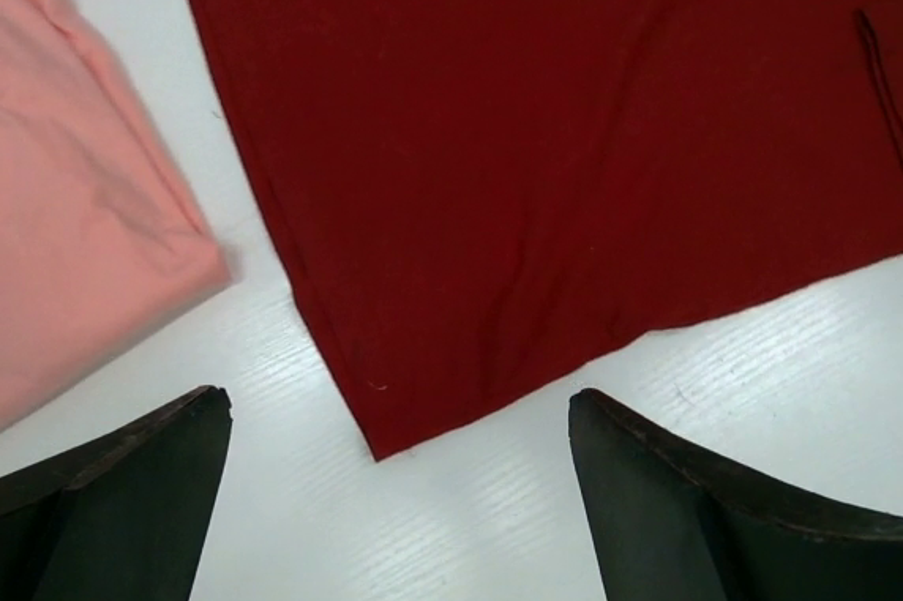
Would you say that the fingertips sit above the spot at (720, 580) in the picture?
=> Yes.
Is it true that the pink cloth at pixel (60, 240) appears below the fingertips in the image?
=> No.
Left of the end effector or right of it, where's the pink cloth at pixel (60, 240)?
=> My answer: left.
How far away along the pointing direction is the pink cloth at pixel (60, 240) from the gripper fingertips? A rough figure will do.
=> Estimated 15 centimeters.
